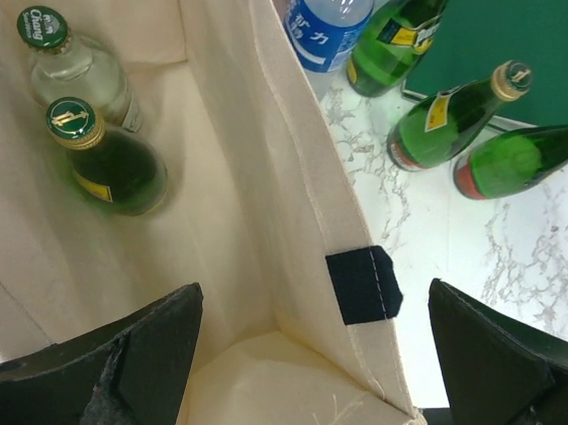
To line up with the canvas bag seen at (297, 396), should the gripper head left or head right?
left

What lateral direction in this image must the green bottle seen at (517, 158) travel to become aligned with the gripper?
left

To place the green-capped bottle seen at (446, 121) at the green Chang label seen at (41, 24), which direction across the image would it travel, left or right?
left

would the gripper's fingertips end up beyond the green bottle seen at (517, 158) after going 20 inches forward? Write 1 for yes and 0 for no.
1

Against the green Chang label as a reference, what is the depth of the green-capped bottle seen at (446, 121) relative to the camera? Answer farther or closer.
farther

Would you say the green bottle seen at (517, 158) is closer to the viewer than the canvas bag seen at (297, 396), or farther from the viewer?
farther

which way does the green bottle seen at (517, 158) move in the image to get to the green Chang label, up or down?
up

